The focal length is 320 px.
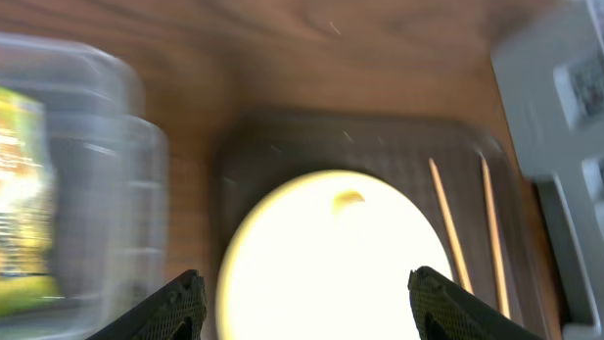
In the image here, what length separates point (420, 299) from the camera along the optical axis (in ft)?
0.26

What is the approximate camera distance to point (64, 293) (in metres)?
0.19

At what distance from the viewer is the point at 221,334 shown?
202 mm

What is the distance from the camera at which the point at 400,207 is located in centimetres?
26.4

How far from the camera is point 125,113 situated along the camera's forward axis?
0.23 metres

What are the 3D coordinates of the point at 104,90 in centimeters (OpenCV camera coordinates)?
(-14.4, -5.8, 23.2)

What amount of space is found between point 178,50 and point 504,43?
382 mm

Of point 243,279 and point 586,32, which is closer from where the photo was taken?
point 243,279

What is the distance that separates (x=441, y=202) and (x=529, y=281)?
0.12 m

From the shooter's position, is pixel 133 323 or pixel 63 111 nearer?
pixel 133 323

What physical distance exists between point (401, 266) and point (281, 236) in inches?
4.23

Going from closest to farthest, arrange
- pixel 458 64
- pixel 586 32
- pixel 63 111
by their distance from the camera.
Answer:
pixel 63 111 → pixel 586 32 → pixel 458 64

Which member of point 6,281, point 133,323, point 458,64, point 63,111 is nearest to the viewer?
point 133,323

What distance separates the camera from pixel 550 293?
0.32 meters

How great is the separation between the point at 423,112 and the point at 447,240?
12.8cm

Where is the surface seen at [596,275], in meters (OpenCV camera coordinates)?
(0.268, 0.096, 0.284)

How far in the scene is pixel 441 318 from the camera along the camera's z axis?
6.7cm

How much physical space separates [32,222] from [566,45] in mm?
461

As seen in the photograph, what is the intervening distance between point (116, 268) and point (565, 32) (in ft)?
1.42

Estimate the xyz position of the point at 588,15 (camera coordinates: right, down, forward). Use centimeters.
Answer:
(26.3, -14.2, 28.7)

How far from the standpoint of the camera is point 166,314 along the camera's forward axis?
0.08 metres

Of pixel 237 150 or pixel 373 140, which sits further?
pixel 373 140

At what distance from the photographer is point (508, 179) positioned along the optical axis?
329 mm
